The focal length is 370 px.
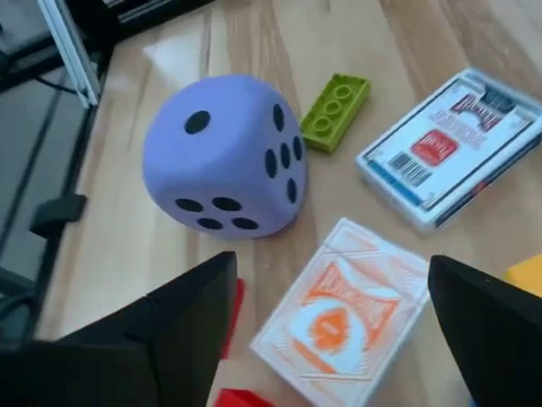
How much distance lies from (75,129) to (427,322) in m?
0.420

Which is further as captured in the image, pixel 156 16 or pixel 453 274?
pixel 156 16

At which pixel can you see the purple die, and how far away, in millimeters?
(226,156), 196 millimeters

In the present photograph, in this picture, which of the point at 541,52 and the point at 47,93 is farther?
the point at 47,93

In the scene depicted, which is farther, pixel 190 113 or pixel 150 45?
pixel 150 45

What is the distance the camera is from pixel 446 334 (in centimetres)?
9.2

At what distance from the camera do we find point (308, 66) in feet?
1.064

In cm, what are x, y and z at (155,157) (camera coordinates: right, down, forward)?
(-6.6, -2.6, 21.7)

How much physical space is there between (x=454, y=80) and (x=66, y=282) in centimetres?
33.7

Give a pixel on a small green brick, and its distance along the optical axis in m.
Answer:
[334,111], 0.274 m

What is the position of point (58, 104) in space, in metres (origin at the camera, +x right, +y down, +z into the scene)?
(-0.267, -0.125, 0.485)

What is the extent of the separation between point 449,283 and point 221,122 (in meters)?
0.151

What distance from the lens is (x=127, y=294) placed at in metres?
0.286

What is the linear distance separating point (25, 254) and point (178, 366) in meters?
0.364

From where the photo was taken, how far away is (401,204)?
20.9 centimetres

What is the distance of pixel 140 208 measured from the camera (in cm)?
32.6

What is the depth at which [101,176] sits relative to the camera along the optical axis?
1.222 ft

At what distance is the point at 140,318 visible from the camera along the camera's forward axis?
67 mm

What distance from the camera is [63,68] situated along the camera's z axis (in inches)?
20.33
